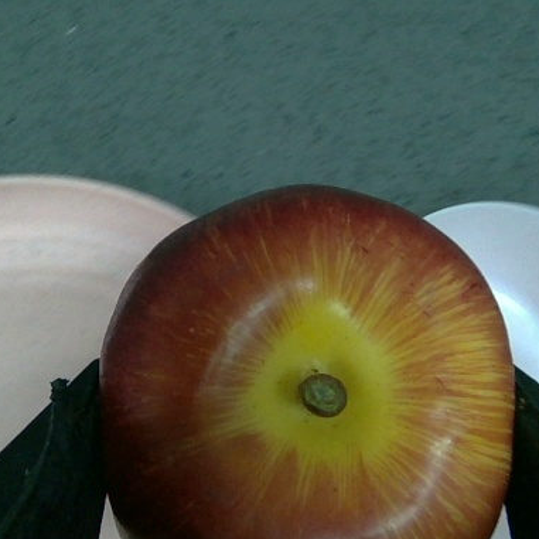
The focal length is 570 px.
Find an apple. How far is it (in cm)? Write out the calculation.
Location: (307, 369)
Opposite edges: (102, 397), (512, 397)
Size in the image = 512 - 102 = 410 px
Physical size ≈ 6.1 cm
Distance = focal length × physical size / size in the image = 570 × 6.1 / 410 = 8.5 cm
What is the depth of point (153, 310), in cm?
8.6
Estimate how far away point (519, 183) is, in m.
0.27
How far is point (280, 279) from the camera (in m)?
0.08
